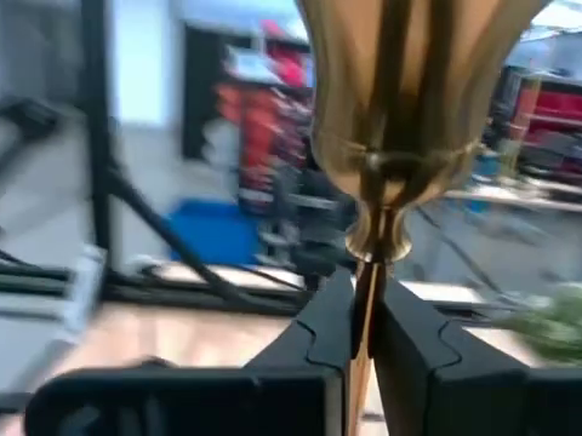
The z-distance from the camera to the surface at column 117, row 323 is 25.8 in.
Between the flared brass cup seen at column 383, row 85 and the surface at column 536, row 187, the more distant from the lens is the surface at column 536, row 187.
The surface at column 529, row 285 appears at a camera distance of 107.7 in.
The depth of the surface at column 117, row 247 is 27.4 in.
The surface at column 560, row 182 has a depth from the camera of 100.5 in.
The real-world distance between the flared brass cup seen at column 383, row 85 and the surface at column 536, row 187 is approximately 112.7 in.
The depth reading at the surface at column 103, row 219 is 26.1 in.
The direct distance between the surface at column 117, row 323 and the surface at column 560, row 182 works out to 113.4 in.
